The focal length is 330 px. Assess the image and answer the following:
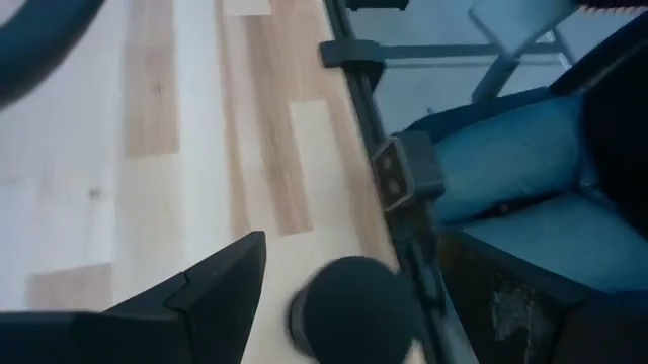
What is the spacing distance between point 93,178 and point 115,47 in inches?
4.67

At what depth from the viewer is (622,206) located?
0.53 metres

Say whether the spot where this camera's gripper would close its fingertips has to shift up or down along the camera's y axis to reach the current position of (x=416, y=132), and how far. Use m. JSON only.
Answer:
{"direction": "up", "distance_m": 0.053}

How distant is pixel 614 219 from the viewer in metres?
0.53

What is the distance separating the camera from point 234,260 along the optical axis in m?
0.08

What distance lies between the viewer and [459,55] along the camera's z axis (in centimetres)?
148.7

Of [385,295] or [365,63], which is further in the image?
[365,63]

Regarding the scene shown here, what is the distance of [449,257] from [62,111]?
0.926 feet

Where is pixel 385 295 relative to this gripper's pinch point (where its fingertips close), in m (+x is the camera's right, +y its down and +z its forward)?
(0.012, 0.023, 0.014)

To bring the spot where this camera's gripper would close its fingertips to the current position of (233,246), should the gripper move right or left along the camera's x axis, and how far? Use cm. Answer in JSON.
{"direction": "left", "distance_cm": 3.6}

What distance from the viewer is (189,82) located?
266mm

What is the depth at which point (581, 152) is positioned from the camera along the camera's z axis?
0.56 metres

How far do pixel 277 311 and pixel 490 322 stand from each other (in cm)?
15.7

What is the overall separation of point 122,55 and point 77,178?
111 mm

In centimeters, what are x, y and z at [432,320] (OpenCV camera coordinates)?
(7.3, 9.2, 22.2)

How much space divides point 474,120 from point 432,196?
1.624ft

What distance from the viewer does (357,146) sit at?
0.878 feet

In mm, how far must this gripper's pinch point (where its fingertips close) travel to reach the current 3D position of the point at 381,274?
26

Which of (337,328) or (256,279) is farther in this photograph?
(337,328)

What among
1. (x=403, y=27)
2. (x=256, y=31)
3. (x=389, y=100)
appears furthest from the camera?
(x=403, y=27)

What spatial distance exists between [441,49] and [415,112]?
403 mm

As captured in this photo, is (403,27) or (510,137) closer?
(510,137)

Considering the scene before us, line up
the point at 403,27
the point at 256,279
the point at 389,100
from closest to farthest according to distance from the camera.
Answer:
the point at 256,279 < the point at 389,100 < the point at 403,27

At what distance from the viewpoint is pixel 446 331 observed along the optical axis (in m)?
0.22

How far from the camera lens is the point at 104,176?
0.743 feet

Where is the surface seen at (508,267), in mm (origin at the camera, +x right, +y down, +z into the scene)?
(42, 19, 75)

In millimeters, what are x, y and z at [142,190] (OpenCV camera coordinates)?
(-128, 4, 227)
